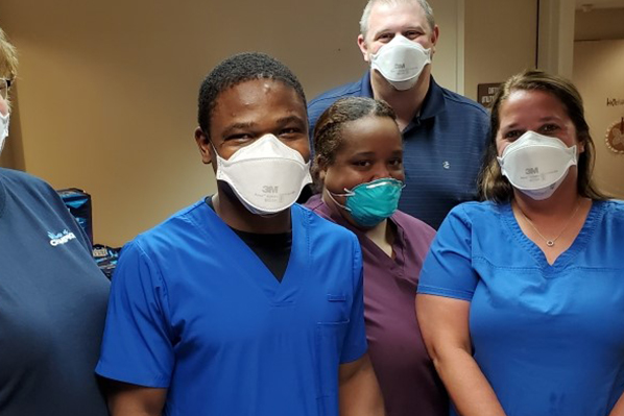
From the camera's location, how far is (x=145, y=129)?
10.1ft

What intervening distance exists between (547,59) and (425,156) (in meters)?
2.79

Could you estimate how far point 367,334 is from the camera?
1.27 meters

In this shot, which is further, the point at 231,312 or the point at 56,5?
the point at 56,5

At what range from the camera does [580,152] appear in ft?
4.58

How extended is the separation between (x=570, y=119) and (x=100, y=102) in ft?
7.80

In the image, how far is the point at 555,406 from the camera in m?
1.22

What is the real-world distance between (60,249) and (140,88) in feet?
6.81

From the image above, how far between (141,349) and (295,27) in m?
2.44

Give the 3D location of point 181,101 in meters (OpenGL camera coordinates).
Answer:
(-0.63, 0.51, -3.07)

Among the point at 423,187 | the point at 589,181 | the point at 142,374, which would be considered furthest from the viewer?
the point at 423,187

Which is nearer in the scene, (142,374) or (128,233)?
(142,374)

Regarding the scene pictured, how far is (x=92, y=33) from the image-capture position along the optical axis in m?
3.04

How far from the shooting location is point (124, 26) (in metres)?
3.00

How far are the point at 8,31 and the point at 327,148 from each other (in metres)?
2.42

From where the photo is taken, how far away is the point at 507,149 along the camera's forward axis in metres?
1.34

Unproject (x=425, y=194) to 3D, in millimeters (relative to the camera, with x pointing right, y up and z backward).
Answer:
(303, 36, -1724)

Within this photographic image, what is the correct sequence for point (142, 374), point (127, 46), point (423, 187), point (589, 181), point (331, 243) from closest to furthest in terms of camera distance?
1. point (142, 374)
2. point (331, 243)
3. point (589, 181)
4. point (423, 187)
5. point (127, 46)

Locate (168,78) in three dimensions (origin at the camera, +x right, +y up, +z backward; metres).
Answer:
(-0.69, 0.62, -3.04)

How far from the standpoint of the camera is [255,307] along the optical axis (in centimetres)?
101

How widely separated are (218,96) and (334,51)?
2288 millimetres

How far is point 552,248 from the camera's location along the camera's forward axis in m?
1.29
